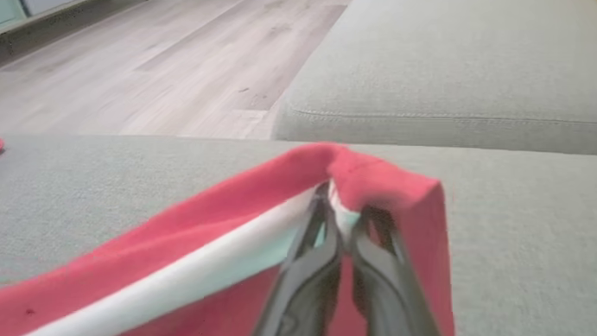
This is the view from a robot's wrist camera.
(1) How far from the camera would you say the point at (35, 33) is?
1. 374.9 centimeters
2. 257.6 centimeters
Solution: 2. 257.6 centimeters
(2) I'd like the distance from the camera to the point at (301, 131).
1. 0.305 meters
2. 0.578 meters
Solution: 2. 0.578 meters
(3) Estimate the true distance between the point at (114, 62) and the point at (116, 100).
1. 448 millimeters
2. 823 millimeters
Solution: 1. 448 millimeters
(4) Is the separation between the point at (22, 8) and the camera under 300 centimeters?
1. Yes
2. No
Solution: 1. Yes
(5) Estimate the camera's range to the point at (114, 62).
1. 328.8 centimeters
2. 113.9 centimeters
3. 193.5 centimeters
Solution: 3. 193.5 centimeters
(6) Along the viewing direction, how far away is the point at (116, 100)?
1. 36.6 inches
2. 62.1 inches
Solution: 2. 62.1 inches
